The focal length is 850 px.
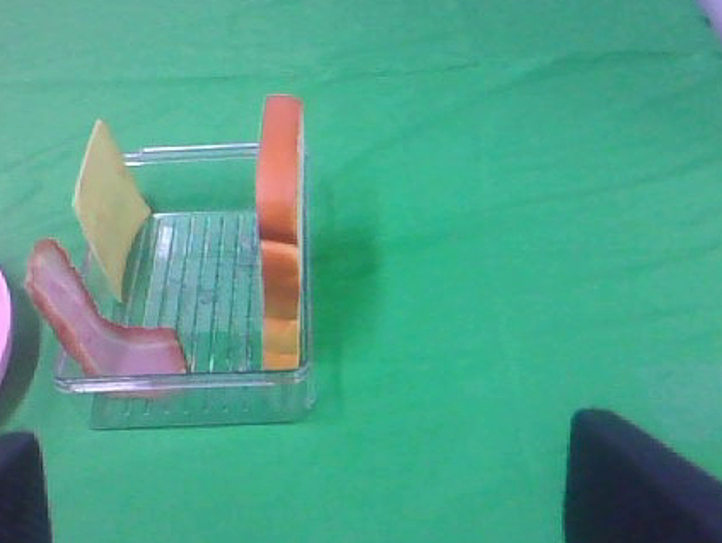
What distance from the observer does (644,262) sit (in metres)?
0.531

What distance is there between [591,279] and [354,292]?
0.462 ft

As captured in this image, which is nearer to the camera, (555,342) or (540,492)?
(540,492)

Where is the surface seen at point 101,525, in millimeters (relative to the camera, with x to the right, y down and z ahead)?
(-126, 123, 411)

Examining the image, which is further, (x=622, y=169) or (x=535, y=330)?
(x=622, y=169)

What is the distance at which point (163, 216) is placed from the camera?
0.566 metres

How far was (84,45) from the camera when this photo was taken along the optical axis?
71.4 centimetres

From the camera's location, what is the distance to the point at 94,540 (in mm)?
406

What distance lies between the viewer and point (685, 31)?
27.79 inches

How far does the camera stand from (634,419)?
0.453 metres

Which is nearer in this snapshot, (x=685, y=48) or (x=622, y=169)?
(x=622, y=169)

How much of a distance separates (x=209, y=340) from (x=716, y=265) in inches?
11.92

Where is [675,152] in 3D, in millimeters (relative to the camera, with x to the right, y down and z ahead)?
(212, -81, 602)

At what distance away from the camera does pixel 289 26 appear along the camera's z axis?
2.391 feet

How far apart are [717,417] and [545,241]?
0.145 m

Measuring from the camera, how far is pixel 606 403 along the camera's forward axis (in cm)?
46.0

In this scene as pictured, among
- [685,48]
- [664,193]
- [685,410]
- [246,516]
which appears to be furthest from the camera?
[685,48]

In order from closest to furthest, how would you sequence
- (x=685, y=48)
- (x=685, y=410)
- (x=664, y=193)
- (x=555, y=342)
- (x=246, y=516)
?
1. (x=246, y=516)
2. (x=685, y=410)
3. (x=555, y=342)
4. (x=664, y=193)
5. (x=685, y=48)

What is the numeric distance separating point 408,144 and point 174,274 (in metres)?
0.197

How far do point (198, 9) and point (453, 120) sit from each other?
10.74 inches

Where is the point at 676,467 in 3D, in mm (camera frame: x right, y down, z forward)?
(36, 23, 104)

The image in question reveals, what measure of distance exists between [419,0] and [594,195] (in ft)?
0.914

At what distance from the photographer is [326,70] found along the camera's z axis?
2.235ft
